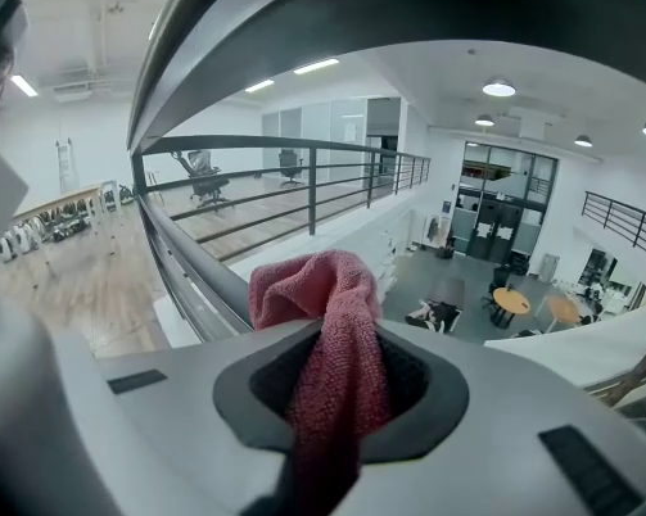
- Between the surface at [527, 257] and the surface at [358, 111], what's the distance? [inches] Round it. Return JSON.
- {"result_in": 304}
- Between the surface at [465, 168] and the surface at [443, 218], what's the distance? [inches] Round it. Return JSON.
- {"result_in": 81}
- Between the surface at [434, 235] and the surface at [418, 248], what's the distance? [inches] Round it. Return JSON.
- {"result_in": 34}
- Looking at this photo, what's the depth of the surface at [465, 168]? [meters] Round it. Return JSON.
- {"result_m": 5.43}
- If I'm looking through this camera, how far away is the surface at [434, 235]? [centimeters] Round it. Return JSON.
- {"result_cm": 685}
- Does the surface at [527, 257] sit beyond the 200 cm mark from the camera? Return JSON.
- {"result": true}
